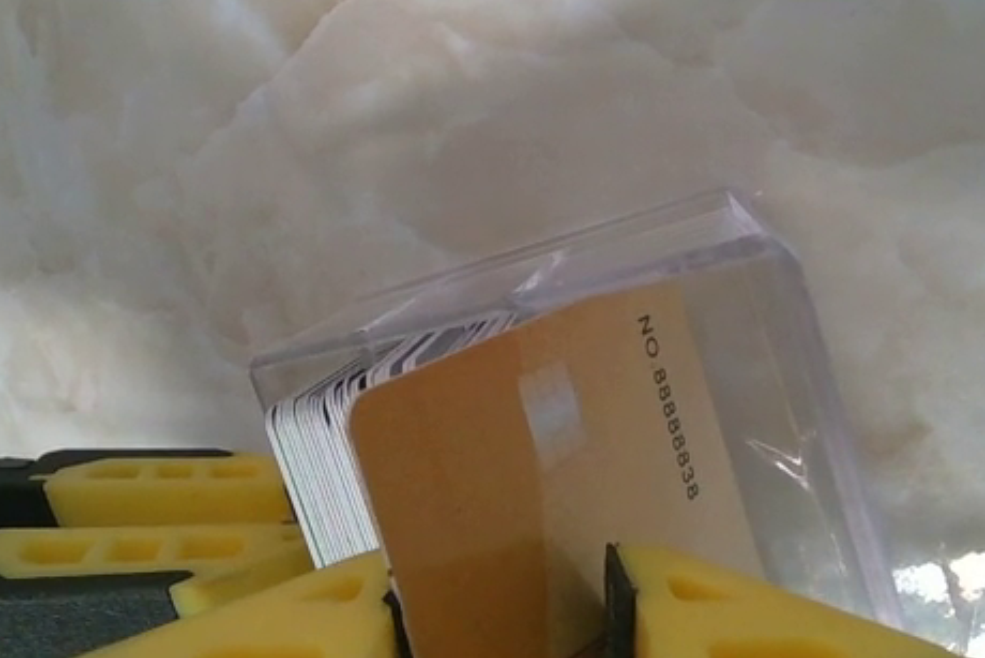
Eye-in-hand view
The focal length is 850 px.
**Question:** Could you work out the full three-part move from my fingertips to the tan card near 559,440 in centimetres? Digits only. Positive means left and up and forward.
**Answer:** [-0.4, 1.5, 0.6]

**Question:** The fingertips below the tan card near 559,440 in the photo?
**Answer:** yes

